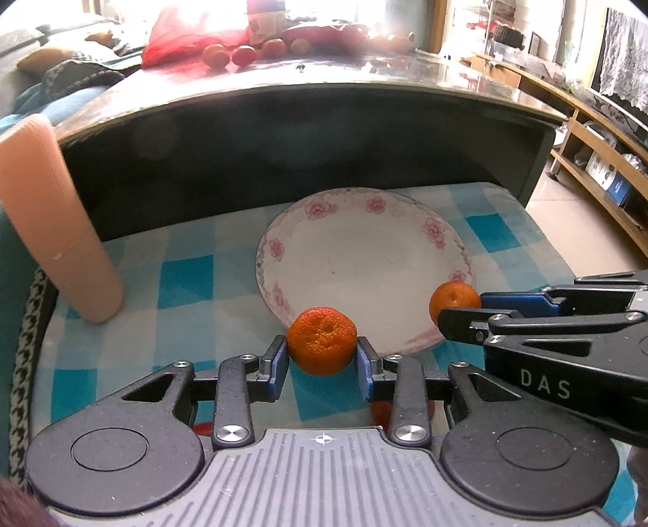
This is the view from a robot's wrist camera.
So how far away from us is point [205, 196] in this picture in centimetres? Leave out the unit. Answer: 28.7
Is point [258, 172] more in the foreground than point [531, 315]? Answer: nope
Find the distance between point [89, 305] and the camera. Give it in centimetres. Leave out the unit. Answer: 20.3
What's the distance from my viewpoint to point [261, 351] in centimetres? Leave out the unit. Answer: 22.1
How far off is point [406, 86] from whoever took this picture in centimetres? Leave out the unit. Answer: 22.8
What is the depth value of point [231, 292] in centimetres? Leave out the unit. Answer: 25.5
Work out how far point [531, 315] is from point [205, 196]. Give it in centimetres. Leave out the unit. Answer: 29.5
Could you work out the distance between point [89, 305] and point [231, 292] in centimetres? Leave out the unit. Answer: 13.2
